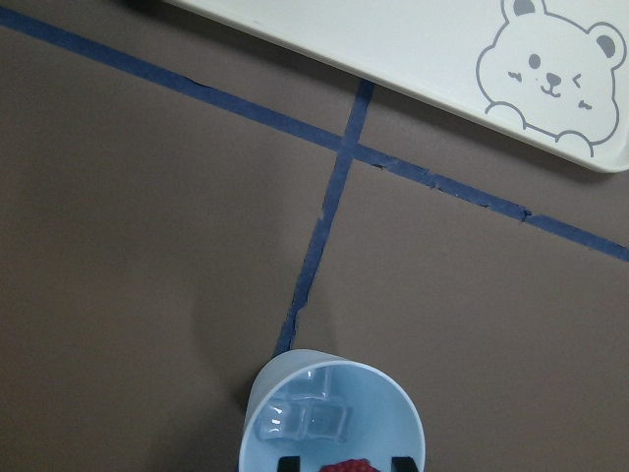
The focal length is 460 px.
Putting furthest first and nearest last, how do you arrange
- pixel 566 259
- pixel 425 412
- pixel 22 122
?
pixel 566 259, pixel 425 412, pixel 22 122

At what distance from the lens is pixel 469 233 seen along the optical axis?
29.1 centimetres

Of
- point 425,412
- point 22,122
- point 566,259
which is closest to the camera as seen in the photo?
point 22,122

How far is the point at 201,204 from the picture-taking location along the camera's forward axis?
25.8 centimetres

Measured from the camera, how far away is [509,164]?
299 mm

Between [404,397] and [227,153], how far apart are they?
6.35 inches

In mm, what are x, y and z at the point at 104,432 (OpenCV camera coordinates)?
(-111, 103, 242)

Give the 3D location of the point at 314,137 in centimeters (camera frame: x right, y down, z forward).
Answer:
(-0.1, -6.1, 27.3)

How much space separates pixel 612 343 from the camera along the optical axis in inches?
12.16

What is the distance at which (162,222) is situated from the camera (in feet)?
0.830

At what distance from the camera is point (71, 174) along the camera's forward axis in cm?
24.5

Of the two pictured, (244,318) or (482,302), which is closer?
(244,318)

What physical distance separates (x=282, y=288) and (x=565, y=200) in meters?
0.199

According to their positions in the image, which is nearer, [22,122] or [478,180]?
[22,122]

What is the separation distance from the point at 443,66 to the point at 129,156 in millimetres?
199

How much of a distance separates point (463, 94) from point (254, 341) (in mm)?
202

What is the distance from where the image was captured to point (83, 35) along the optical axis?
0.817 feet

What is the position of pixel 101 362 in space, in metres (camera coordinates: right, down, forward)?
(-0.114, 0.066, 0.243)

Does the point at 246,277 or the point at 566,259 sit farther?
the point at 566,259

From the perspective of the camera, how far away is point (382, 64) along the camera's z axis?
0.926ft

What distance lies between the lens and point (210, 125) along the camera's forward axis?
0.856 feet

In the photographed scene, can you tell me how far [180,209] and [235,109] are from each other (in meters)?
0.066

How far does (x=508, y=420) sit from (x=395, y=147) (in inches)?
7.35
